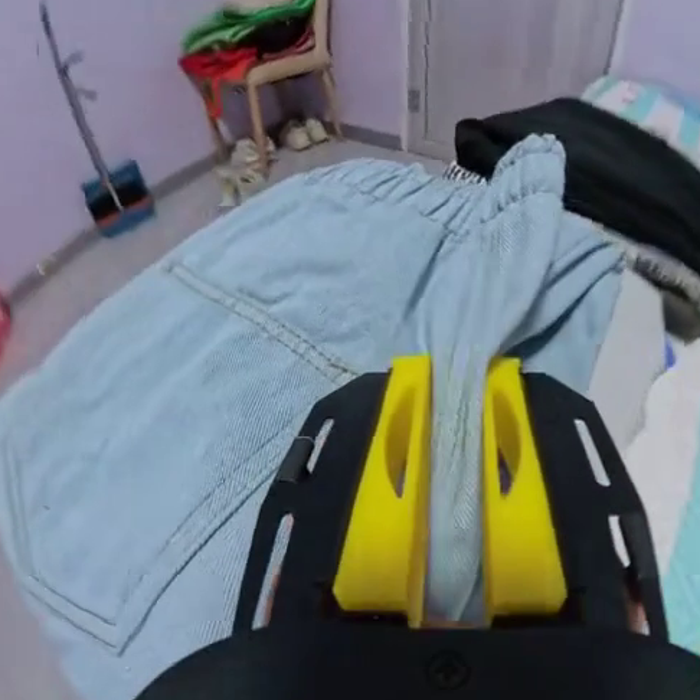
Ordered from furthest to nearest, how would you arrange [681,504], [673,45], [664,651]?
[673,45]
[681,504]
[664,651]

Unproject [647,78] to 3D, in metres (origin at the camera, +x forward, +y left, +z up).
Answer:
(1.023, -1.034, 1.051)

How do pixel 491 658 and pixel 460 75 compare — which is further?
pixel 460 75

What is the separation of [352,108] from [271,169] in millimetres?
576

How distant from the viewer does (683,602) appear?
0.196 meters

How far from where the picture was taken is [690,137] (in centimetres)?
75.2

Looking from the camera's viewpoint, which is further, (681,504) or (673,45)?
(673,45)

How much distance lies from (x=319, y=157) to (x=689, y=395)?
1976 mm

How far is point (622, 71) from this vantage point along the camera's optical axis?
1.076m

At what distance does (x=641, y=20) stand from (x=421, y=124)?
1118mm

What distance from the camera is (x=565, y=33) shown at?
1.151m

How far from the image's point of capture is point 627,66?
1054 millimetres

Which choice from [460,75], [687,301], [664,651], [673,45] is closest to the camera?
[664,651]

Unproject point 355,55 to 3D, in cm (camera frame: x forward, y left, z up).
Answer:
(177.3, 5.9, 149.0)

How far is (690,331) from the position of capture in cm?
36.0

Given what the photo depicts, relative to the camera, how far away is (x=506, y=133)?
0.465 meters

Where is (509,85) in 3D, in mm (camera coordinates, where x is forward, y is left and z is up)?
(1451, -627, 1169)

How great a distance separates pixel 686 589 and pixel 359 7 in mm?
2340

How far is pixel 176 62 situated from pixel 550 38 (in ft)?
5.670

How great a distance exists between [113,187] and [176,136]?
43.1 centimetres

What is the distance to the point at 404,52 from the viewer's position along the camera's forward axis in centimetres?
160.6

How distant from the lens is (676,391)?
0.319 m
